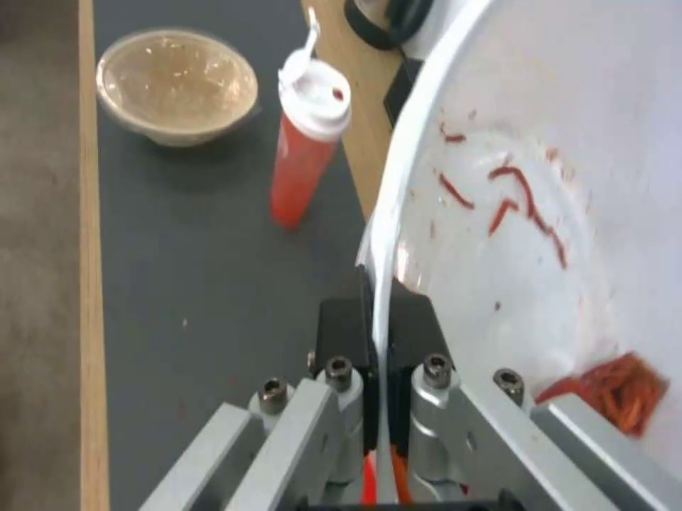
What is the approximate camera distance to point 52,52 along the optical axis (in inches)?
52.90

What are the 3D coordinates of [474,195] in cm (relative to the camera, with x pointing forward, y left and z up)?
(19.8, -7.6, 2.6)

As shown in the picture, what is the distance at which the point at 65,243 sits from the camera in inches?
44.37

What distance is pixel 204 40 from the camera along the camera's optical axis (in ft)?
1.764

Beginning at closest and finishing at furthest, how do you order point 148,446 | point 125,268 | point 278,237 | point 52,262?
1. point 148,446
2. point 125,268
3. point 278,237
4. point 52,262

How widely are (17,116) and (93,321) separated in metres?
1.260

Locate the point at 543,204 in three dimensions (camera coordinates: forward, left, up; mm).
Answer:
(210, -124, 23)

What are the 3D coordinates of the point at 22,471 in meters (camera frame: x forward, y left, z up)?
(0.896, 0.843, -0.427)

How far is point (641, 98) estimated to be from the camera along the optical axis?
0.616 feet

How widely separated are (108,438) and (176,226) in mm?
213

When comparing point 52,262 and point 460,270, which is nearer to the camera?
point 460,270

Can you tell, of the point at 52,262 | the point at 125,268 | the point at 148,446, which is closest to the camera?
the point at 148,446

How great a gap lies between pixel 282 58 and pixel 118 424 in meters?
0.559

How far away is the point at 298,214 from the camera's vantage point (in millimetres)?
541

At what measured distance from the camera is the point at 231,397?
16.97 inches

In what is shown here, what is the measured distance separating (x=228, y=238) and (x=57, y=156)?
3.724 ft

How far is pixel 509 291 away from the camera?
20.7 cm

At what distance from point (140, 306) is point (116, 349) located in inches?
1.82

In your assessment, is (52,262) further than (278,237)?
Yes

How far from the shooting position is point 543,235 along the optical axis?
0.212m

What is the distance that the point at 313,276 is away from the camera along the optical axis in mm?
544

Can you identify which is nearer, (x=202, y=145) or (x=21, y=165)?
(x=202, y=145)

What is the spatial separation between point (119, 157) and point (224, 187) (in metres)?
0.145
